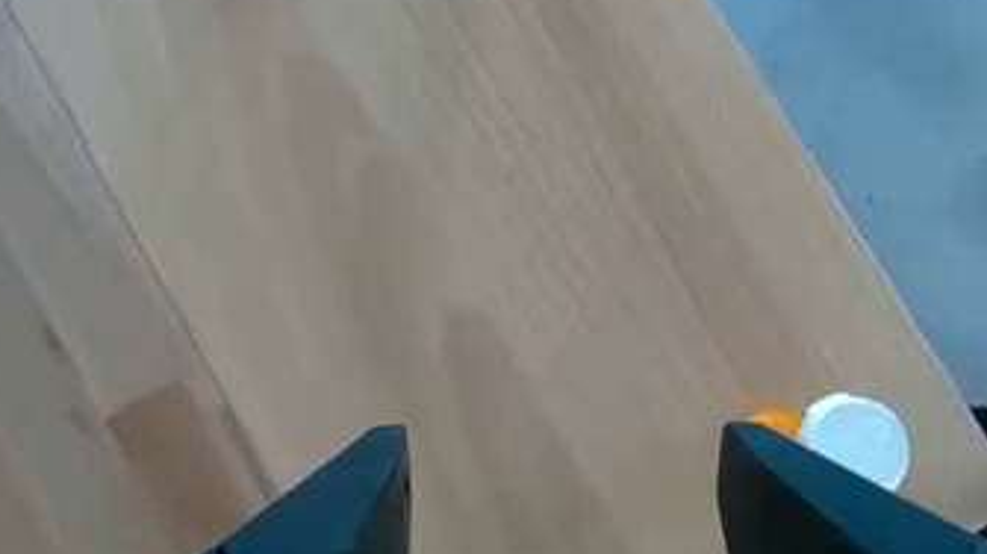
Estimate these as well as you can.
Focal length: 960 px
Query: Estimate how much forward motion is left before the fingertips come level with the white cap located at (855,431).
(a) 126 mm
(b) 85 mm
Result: a
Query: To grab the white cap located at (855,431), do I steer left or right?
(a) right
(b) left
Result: a
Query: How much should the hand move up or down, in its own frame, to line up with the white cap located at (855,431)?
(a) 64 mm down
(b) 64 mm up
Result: a
